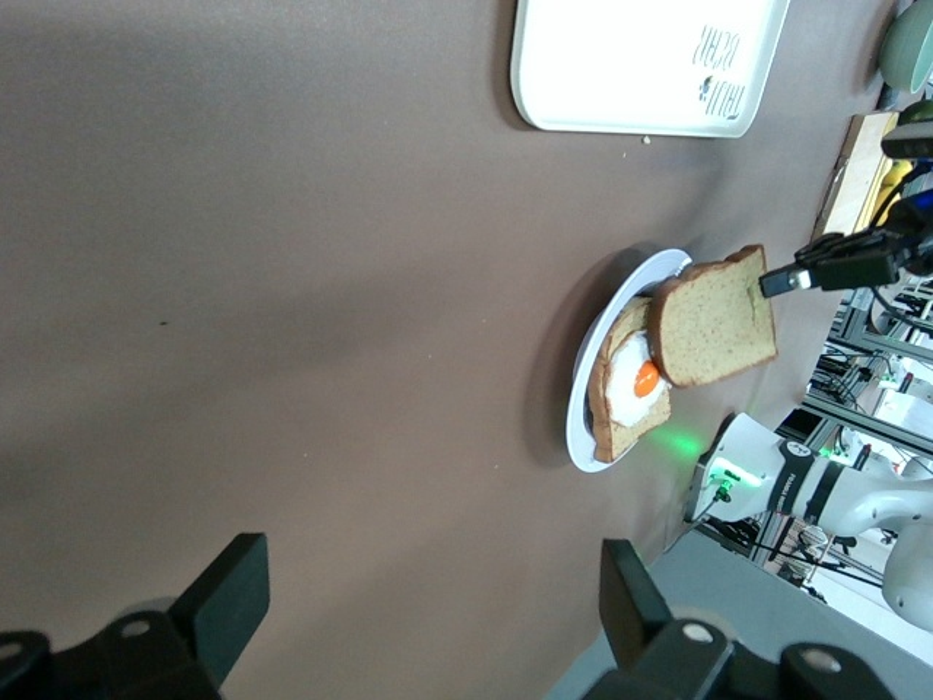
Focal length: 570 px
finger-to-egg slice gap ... 38.5 centimeters.
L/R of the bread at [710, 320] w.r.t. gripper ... Right.
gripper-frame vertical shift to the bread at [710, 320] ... 6.4 centimeters up.
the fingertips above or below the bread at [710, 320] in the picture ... Below.
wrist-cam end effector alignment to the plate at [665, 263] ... 18.2 centimeters right / 11.5 centimeters up.
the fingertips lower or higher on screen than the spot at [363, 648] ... Higher.
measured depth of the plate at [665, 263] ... 50.0 centimeters.
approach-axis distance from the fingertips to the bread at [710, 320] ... 37.4 centimeters.
